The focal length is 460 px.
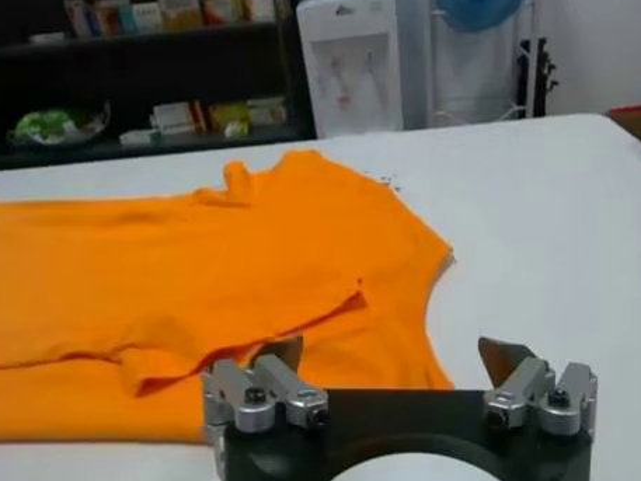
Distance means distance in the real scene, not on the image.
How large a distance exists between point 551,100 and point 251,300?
6.049 ft

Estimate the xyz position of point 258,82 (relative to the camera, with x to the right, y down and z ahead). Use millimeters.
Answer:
(-240, -633, 1865)

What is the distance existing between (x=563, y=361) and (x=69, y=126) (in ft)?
6.33

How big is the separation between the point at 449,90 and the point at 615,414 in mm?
1775

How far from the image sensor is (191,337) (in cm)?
31.5

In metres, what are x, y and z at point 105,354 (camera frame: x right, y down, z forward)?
(-0.139, 0.074, 0.316)

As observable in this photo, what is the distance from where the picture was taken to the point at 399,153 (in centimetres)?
53.3

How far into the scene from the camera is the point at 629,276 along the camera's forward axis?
29.5 cm

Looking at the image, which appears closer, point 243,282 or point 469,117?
point 243,282

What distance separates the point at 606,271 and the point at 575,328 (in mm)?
68

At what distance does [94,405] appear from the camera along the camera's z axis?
0.28 metres

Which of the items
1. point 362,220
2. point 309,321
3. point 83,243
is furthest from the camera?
point 83,243

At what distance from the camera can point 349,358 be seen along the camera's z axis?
277 mm

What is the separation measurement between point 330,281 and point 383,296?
4.6 centimetres

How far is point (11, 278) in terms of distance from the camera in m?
0.42

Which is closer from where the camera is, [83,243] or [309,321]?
[309,321]

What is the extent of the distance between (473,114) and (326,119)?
680 mm

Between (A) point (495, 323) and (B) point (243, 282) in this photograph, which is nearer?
(A) point (495, 323)

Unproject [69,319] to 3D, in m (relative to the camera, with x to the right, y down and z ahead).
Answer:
(-0.183, 0.058, 0.358)

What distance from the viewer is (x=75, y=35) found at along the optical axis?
6.082 feet

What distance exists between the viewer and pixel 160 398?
0.27 m

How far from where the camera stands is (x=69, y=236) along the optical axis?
47.9 centimetres

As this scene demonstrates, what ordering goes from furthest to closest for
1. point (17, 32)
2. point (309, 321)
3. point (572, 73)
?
1. point (17, 32)
2. point (572, 73)
3. point (309, 321)
